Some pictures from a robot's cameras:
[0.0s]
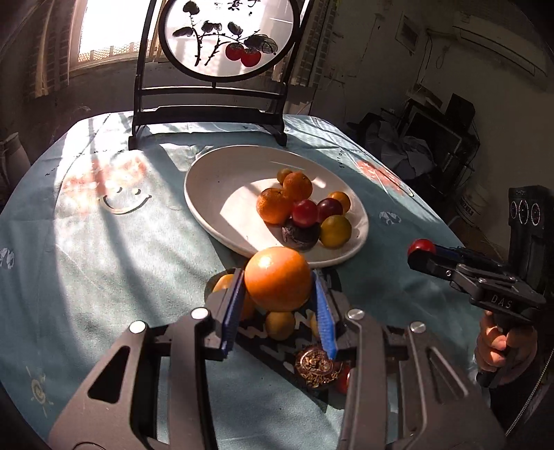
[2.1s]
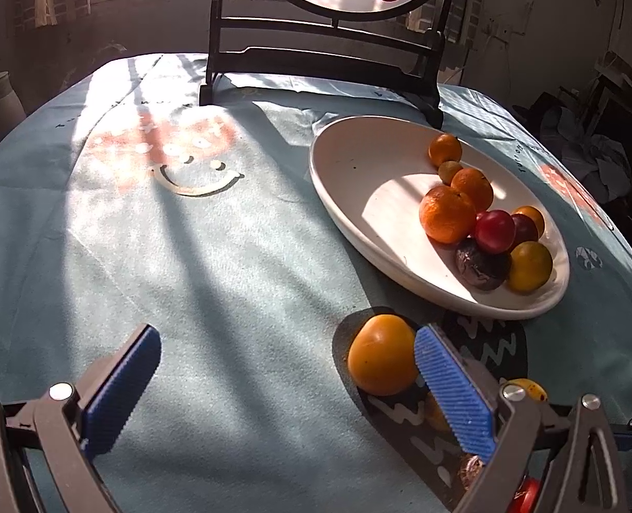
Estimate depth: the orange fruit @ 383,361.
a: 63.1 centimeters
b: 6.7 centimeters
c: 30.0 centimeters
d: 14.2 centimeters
d
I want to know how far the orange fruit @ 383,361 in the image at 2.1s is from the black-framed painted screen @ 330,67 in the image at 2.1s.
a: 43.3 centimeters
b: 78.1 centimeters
a
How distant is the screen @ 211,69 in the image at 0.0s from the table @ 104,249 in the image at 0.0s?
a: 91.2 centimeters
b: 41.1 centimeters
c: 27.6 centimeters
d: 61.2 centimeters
b
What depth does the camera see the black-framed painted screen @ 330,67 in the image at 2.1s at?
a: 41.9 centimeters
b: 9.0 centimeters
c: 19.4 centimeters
a
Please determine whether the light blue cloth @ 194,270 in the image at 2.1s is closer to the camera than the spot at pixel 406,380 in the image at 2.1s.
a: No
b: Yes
a
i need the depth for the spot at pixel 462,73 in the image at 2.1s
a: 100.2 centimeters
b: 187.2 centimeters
a
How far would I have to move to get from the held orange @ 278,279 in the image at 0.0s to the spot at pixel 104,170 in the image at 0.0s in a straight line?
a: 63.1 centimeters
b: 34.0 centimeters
b
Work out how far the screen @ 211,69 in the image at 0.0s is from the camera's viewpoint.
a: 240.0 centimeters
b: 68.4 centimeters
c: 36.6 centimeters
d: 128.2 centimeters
c
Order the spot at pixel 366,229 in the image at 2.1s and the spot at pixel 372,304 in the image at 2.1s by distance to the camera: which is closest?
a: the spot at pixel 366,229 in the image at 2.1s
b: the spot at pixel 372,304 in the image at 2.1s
b
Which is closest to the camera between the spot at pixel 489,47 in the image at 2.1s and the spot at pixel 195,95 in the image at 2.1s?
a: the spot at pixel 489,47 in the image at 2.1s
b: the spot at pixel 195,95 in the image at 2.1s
b
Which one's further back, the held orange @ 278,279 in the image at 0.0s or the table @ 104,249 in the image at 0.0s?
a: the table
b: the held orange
a
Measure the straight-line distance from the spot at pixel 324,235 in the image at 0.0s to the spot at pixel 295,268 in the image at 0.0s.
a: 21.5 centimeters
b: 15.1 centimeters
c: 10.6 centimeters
b
